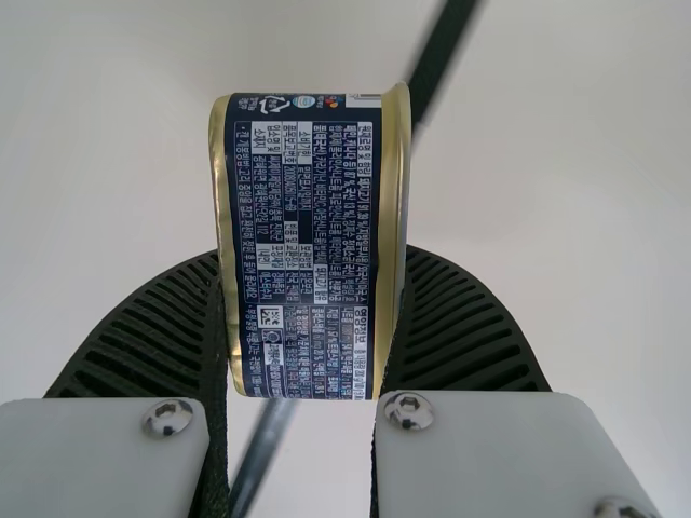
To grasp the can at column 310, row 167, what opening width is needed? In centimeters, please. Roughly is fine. 5
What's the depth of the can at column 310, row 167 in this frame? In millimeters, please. 99
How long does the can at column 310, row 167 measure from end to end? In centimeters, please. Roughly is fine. 8
